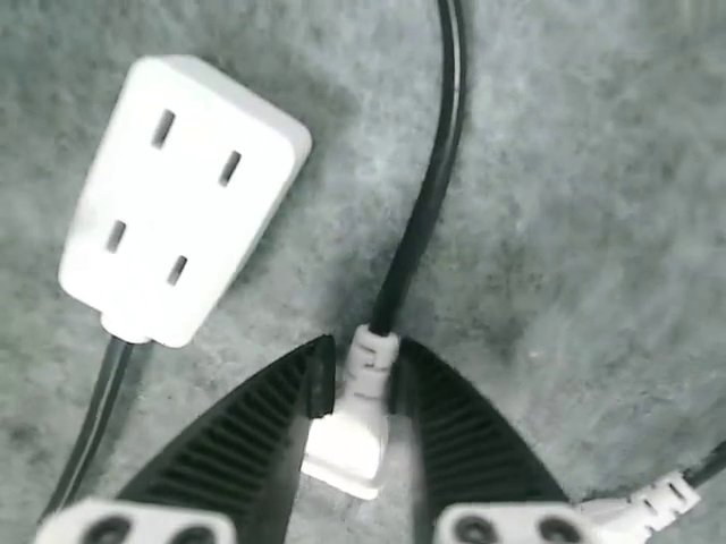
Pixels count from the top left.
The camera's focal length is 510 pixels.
more remote of the white plug at (343, 448) and the outlet at (175, 194) = white plug
the outlet at (175, 194) size along longest axis (centimetres) = 5.6
distance the white plug at (343, 448) to the outlet at (175, 194) (centimetres) = 7.1
